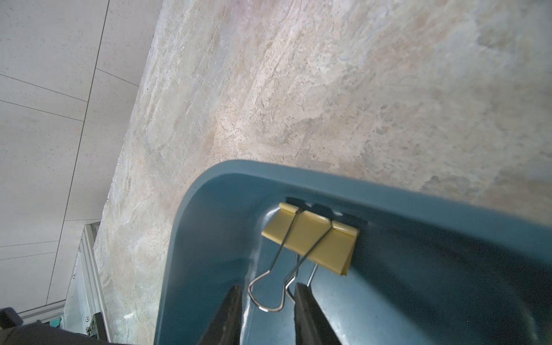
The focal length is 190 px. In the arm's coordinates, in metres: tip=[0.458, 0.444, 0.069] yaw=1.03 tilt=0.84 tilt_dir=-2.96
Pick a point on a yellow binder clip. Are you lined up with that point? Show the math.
Yellow binder clip: pixel (313, 242)
Going straight down, the gripper lands at: (304, 273)
Offset right in the image ≈ 0.013 m
Offset up in the image ≈ 0.021 m
Image right, in the arm's axes = (cos(yaw), sin(yaw)) = (cos(1.03), sin(1.03)) = (0.515, 0.857)
Image up, in the arm's axes = (-sin(yaw), cos(yaw)) = (-0.857, 0.515)
Move = offset right * image right + offset up * image up = 0.013 * (0.515, 0.857) + 0.021 * (-0.857, 0.515) = (-0.011, 0.022) m
Goal = tip + move = (0.458, 0.444) + (-0.011, 0.022) = (0.447, 0.466) m
Length of the move = sqrt((-0.011)^2 + 0.022^2) = 0.025 m
Lined up (within 0.02 m)? 0.025 >= 0.02, so no
